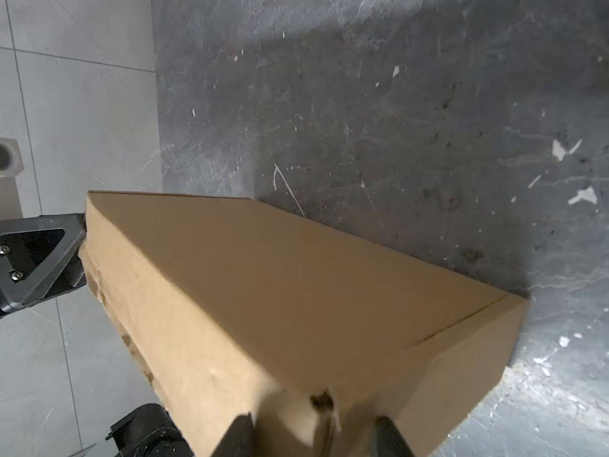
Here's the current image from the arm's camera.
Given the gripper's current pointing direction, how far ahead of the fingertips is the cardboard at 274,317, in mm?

33 millimetres

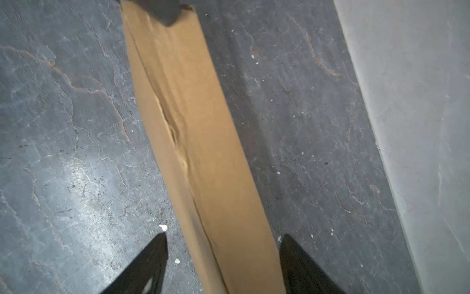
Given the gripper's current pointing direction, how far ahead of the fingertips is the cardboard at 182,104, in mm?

44 millimetres

